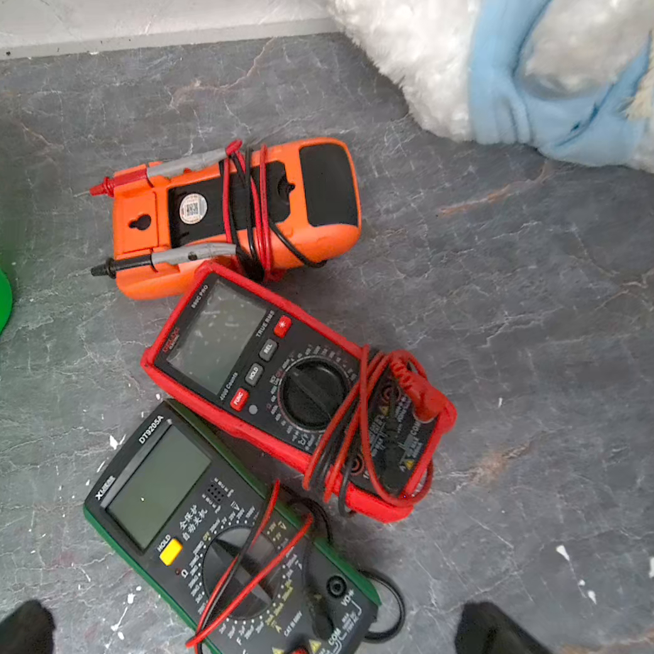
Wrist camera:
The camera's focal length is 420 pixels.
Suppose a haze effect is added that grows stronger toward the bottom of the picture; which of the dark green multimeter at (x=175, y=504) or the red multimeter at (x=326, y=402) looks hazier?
the dark green multimeter
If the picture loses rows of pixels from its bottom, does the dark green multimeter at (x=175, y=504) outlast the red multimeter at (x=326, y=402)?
no
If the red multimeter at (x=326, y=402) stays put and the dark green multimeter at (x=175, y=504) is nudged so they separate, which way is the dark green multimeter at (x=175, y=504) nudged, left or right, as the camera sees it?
left
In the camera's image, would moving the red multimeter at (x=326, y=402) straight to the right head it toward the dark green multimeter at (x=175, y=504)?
no
